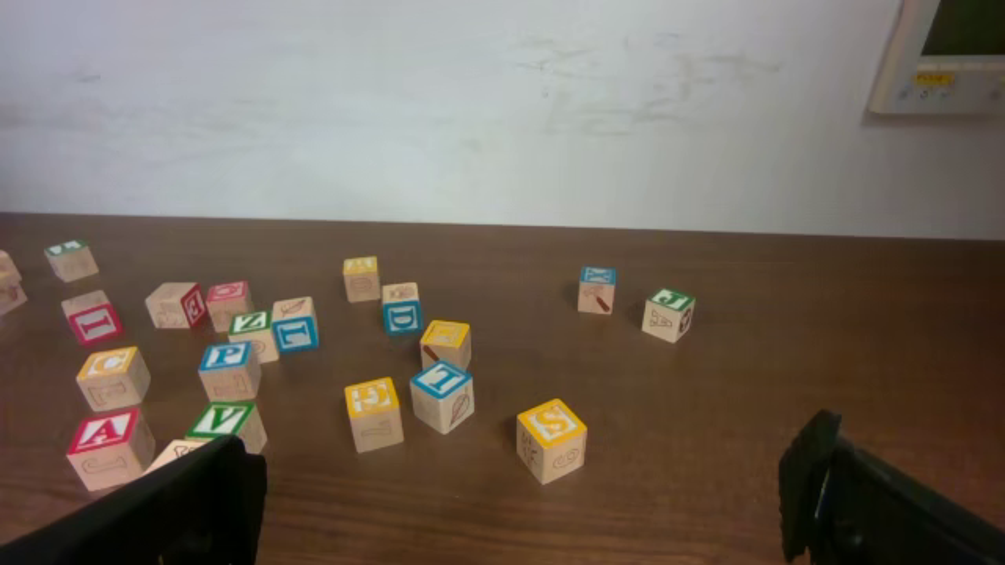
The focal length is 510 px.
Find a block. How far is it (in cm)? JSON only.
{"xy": [550, 426], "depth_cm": 30.0}
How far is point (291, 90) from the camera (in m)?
0.586
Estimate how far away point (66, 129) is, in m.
0.630
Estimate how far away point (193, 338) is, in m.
0.435
